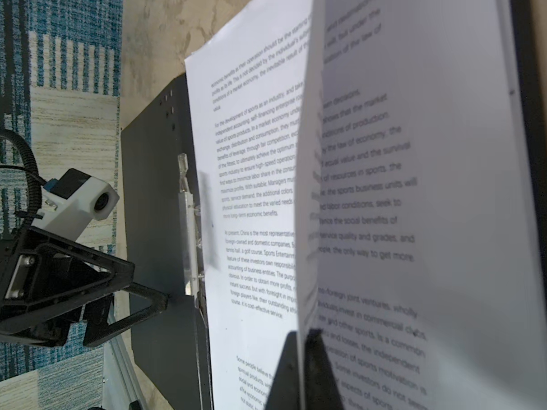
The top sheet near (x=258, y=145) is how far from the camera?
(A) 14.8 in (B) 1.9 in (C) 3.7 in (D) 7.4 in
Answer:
D
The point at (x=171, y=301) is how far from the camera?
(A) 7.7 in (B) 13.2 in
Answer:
B
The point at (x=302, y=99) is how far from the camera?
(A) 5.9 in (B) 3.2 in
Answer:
A
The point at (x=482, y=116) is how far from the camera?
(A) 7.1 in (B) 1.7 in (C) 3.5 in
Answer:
C
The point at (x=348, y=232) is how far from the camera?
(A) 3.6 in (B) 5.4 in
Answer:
B
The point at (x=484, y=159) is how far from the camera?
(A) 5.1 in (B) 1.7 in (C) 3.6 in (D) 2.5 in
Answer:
C
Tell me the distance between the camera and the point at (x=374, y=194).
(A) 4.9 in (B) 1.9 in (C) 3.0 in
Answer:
A
